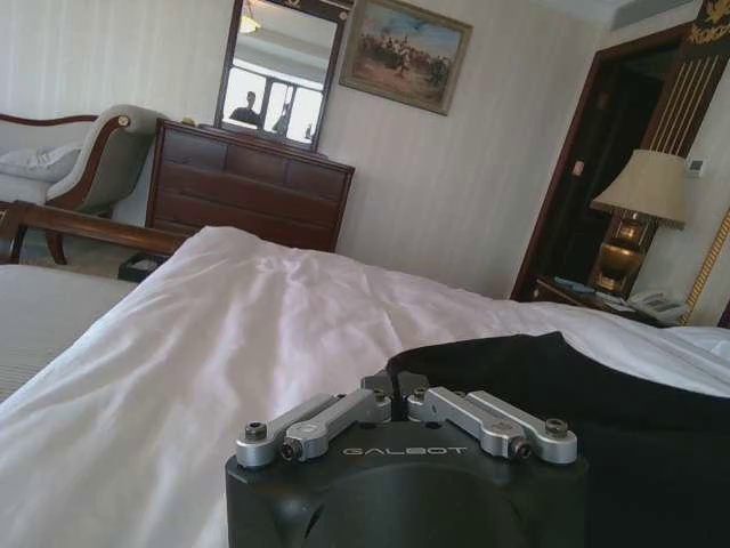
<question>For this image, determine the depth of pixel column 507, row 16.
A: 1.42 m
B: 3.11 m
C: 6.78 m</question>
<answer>B</answer>
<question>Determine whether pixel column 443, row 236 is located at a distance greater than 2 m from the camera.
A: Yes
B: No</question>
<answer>A</answer>
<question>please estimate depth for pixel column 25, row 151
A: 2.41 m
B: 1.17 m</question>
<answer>A</answer>
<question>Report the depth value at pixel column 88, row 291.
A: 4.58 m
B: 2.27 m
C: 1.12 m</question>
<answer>C</answer>
